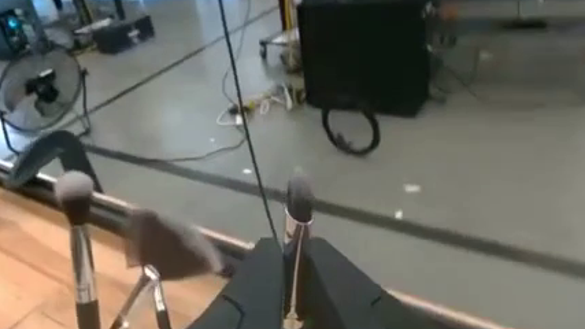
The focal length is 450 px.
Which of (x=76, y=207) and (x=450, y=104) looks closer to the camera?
(x=76, y=207)

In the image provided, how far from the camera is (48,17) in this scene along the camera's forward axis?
429.2 centimetres

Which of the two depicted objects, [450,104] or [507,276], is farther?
[450,104]

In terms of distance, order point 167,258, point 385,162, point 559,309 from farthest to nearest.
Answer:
point 385,162 → point 559,309 → point 167,258

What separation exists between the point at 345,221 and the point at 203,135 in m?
1.03

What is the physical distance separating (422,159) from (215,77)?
165.0cm

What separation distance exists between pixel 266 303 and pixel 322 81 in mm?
2267

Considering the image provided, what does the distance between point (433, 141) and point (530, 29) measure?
936mm

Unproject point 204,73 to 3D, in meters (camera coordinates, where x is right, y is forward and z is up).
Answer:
(-0.623, 3.107, 0.639)

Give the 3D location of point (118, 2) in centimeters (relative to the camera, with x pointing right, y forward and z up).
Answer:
(-170.4, 423.7, 158.8)

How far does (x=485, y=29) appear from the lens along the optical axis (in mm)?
2452

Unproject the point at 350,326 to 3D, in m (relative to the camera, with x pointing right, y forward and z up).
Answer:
(0.008, 0.066, -0.024)

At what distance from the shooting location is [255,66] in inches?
121.41

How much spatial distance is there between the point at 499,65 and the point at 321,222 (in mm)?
1570

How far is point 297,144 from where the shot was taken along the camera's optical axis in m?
2.12

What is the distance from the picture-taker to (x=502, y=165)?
179.8 centimetres

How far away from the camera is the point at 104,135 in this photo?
2.48m

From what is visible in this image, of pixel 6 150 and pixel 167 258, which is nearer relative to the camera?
pixel 167 258

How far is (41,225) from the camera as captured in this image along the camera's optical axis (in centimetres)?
42.0

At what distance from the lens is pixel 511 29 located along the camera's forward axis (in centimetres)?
243.3

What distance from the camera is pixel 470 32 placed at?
8.111 feet

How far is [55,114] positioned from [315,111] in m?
1.50

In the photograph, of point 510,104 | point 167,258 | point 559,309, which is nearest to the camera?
point 167,258
